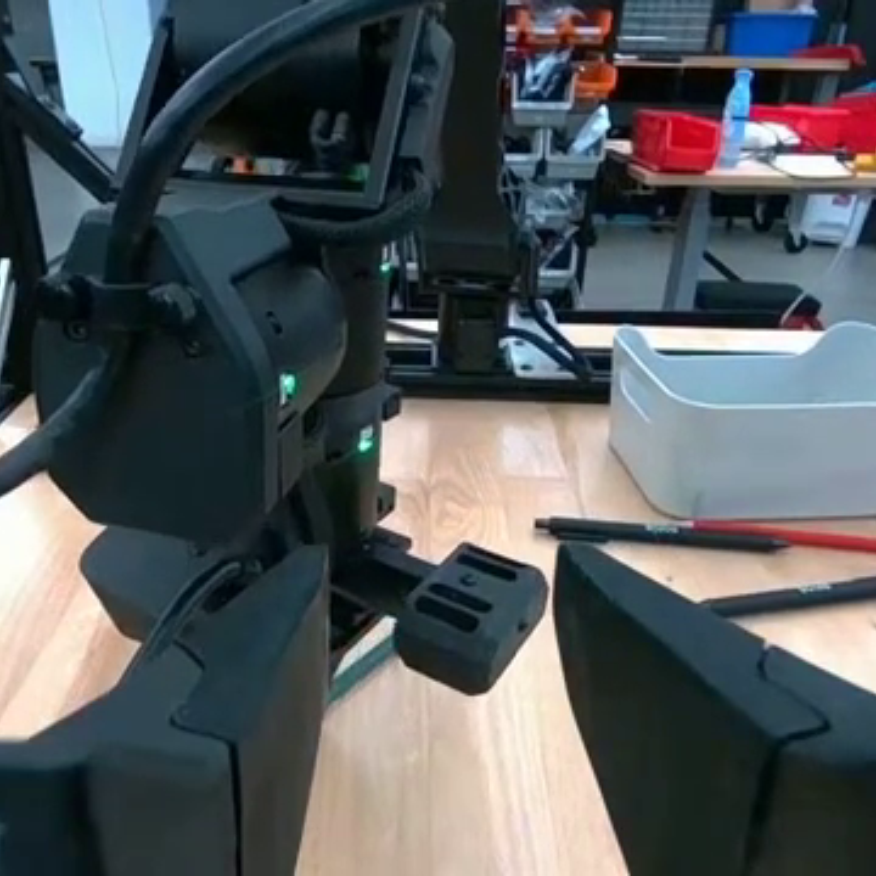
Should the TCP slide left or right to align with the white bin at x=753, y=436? right
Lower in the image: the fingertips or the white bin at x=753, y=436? the fingertips
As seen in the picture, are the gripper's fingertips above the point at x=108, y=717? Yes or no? yes
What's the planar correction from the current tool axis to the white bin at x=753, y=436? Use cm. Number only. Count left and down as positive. [-21.0, 9.8]
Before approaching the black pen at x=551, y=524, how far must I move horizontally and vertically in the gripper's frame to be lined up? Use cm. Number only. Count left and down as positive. [-10.0, 15.4]
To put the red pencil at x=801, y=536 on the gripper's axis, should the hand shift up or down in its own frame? down
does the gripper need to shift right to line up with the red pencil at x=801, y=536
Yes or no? yes
